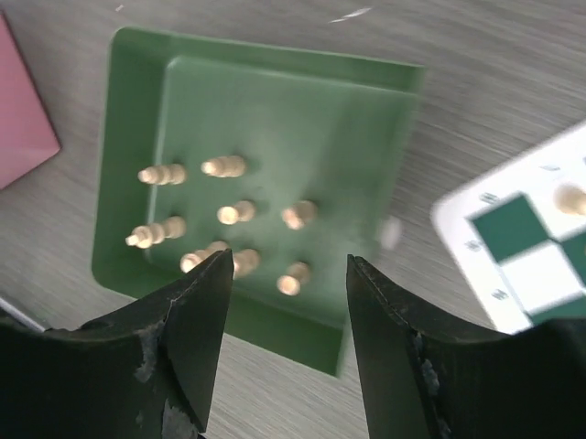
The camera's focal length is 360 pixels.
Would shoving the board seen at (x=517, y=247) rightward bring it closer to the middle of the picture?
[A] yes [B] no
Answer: B
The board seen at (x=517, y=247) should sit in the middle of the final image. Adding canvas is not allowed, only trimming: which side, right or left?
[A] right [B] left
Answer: B
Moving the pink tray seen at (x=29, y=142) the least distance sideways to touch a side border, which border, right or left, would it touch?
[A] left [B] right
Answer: A
